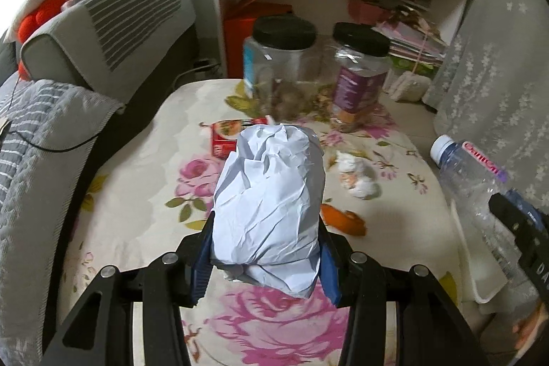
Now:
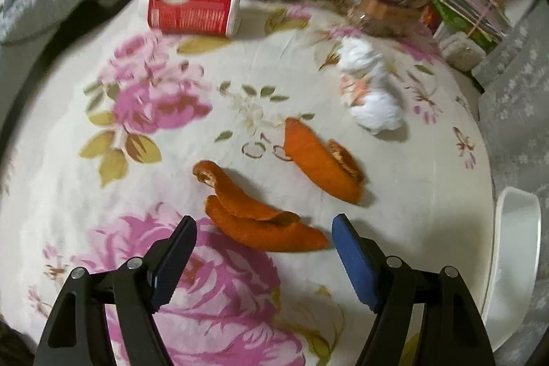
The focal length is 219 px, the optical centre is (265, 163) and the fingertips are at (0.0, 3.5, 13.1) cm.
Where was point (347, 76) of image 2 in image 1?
[344, 174]
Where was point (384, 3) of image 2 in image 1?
[354, 113]
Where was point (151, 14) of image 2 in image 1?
[215, 148]
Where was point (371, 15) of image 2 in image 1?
[346, 122]
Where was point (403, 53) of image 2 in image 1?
[368, 138]
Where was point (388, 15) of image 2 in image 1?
[356, 117]
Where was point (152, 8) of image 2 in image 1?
[215, 143]
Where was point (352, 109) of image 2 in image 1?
[349, 190]
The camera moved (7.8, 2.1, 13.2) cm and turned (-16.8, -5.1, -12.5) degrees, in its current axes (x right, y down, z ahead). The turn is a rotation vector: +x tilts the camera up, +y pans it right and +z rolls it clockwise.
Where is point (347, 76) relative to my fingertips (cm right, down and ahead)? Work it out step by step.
Same point in image 1: (344, 174)
Lens distortion: too large to triangulate
Estimated depth ≈ 13.8 cm
Right of the camera ≈ 5.9 cm
Down from the camera ≈ -6.1 cm
From the fingertips = (right, down, depth) − fingertips = (5.9, -6.1, 13.8) − (0.0, 3.5, 13.1) = (5.9, -9.6, 0.7) cm
Would the fingertips close on that exact spot? no
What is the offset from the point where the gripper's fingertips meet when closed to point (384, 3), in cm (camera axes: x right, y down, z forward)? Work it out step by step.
Same point in image 1: (354, 113)
Lens distortion: too large to triangulate
Estimated depth ≈ 14.3 cm
Right of the camera ≈ 11.5 cm
Down from the camera ≈ -15.4 cm
From the fingertips = (right, down, depth) − fingertips = (11.5, -15.4, 14.3) − (0.0, 3.5, 13.1) = (11.5, -18.9, 1.2) cm
Would the fingertips close on that exact spot? no
